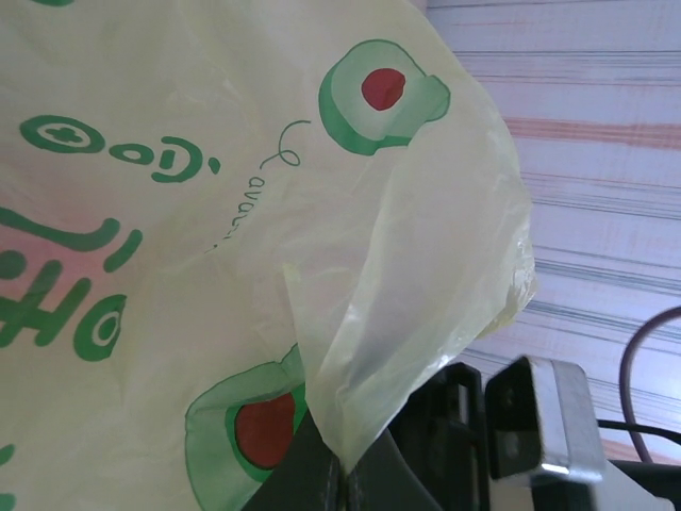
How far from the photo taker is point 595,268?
683 mm

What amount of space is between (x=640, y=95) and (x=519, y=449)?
68.6cm

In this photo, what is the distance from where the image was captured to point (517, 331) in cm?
74.9

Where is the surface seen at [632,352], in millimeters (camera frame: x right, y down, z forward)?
(492, 166, 681)

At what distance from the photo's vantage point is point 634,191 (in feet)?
2.115

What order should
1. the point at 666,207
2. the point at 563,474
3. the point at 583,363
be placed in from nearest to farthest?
the point at 563,474, the point at 666,207, the point at 583,363

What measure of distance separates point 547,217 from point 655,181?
159mm

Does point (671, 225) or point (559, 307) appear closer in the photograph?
point (671, 225)

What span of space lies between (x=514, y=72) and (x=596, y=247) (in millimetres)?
319

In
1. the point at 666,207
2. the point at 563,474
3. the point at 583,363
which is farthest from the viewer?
the point at 583,363

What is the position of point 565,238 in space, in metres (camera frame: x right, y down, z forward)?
(0.387, -0.023, 0.694)

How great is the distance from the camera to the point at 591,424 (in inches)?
5.82

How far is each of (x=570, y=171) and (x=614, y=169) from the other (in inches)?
2.41

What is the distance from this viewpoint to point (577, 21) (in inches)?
25.04

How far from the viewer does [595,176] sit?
66.2 cm

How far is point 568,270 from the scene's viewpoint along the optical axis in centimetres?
70.0

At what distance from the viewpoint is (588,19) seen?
63.0cm

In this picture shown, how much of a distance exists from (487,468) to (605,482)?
0.045 meters

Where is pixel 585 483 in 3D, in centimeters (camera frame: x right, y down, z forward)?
(8.7, 8.1, 14.4)

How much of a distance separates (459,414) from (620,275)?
24.75 inches

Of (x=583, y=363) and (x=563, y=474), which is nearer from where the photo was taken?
(x=563, y=474)

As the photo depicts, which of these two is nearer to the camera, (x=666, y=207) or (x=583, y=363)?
(x=666, y=207)

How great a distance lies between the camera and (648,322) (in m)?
0.665
